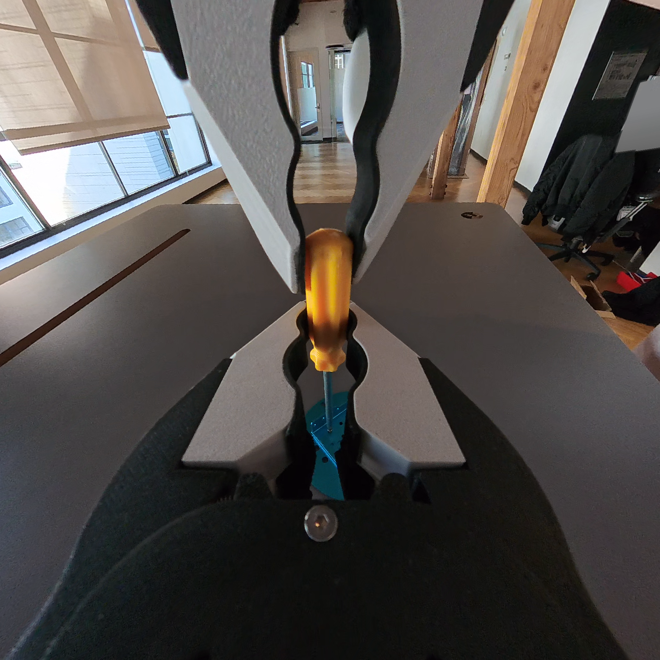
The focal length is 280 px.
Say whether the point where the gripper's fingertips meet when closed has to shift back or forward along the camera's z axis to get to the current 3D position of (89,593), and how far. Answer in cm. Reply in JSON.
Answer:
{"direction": "back", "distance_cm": 10.7}

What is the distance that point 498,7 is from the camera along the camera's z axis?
0.063 meters

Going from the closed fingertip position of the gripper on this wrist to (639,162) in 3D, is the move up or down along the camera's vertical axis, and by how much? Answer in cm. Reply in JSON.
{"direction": "up", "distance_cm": 115.2}

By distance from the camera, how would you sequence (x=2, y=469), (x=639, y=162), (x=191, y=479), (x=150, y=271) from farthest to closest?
(x=639, y=162) > (x=150, y=271) > (x=2, y=469) > (x=191, y=479)

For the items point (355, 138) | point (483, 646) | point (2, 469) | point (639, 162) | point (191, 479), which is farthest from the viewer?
point (639, 162)

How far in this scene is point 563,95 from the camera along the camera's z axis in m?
3.485

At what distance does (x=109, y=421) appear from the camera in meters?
0.218

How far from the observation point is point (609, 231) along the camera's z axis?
7.066 ft

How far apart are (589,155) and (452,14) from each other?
3.002 metres

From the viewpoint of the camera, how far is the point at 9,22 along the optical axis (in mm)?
2563

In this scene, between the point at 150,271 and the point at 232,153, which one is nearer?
the point at 232,153

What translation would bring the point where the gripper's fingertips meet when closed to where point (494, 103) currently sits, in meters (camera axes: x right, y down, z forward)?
(2.819, -3.866, 4.601)

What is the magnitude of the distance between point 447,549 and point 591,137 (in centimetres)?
313.2

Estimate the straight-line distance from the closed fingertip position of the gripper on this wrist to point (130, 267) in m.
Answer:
0.417

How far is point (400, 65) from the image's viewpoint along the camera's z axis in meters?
0.065

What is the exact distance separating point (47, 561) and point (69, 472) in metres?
0.053

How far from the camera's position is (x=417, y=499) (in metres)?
0.062

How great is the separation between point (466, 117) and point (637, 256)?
149.76 inches

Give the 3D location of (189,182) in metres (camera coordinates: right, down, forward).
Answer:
(-2.312, -2.424, 4.547)

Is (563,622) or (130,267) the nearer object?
(563,622)

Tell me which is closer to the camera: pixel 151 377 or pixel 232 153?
pixel 232 153

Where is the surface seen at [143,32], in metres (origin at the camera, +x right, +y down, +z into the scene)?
(-2.520, -4.025, 3.742)

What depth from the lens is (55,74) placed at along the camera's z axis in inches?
114.52

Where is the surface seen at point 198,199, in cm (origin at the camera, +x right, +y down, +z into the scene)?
(-225.3, -223.0, 474.5)

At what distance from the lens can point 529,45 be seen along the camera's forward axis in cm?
163.9

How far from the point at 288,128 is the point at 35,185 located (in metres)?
4.454

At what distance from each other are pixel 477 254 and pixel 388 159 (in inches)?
14.94
